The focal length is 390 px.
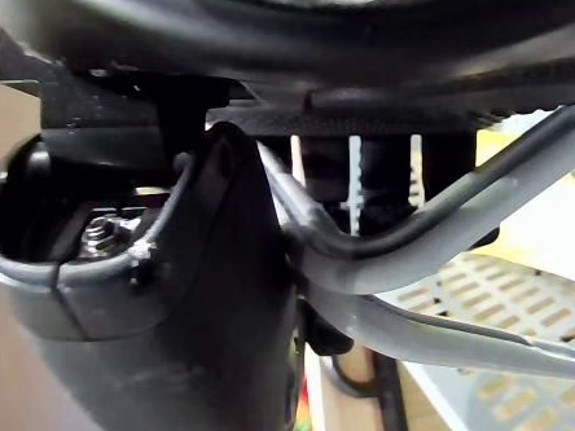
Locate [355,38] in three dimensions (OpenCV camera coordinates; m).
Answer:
(0.008, -0.021, 0.045)

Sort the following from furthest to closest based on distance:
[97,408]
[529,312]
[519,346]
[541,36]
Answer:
[529,312] → [519,346] → [97,408] → [541,36]

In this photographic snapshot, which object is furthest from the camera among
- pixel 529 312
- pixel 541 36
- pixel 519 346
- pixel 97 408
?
pixel 529 312

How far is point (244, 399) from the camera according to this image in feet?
0.231

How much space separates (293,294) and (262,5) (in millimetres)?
58

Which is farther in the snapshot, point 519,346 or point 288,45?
point 519,346

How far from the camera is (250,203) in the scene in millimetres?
68

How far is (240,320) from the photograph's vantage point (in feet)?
0.217

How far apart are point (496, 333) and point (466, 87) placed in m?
0.075

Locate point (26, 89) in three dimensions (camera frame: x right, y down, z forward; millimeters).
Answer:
(-41, -20, 63)

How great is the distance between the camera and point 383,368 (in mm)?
381

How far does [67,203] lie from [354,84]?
51 mm

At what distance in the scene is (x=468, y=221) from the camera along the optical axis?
0.273 ft

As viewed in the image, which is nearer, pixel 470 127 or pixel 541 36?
pixel 541 36

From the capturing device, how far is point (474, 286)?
296mm

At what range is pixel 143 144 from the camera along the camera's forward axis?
0.202 ft

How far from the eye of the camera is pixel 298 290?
8.6 centimetres

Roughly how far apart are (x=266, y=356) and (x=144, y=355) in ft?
0.078

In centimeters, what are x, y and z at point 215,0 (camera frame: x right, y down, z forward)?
(-0.8, -2.5, 4.4)

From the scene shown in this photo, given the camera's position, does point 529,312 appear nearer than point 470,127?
No

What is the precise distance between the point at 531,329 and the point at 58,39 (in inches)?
11.90

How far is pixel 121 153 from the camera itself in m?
0.063
